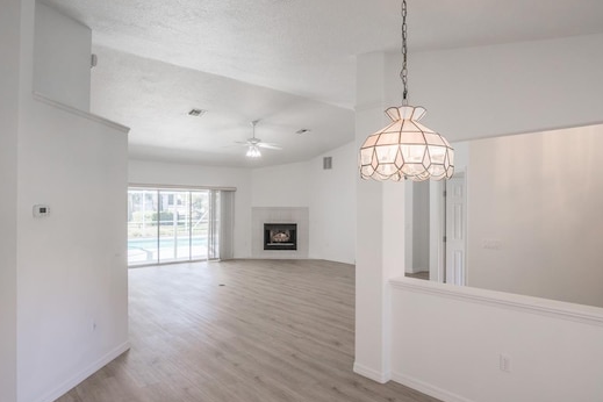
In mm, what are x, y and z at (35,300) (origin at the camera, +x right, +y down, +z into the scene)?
(-2021, 757, 2840)

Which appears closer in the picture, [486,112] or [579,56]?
[579,56]

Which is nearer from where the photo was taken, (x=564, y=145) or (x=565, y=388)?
(x=565, y=388)

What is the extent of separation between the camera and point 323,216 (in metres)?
11.1

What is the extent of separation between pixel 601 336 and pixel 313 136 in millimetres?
7196

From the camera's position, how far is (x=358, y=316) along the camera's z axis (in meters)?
3.64

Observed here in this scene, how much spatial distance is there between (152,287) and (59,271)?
15.1 ft

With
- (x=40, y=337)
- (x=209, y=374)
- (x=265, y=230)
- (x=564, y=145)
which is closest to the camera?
(x=40, y=337)

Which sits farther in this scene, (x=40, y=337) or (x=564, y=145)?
(x=564, y=145)

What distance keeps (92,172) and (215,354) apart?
2.26 m

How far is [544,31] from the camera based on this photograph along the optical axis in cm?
259

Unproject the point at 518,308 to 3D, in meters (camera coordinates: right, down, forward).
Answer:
(1.60, 0.79, 2.66)

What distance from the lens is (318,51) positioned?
3.55m

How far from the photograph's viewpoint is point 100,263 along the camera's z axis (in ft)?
12.2

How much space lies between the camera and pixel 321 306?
5977 millimetres

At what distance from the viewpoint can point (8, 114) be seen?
2.68m

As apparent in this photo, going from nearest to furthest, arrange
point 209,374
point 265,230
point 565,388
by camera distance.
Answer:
point 565,388 < point 209,374 < point 265,230

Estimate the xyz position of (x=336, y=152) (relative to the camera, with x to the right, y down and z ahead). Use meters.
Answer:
(1.01, -1.38, 10.60)

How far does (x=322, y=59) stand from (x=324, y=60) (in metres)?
0.04

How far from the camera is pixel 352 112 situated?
7110 millimetres

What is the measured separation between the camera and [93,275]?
360cm

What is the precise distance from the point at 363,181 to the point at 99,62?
11.6ft

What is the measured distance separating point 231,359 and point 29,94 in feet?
9.78
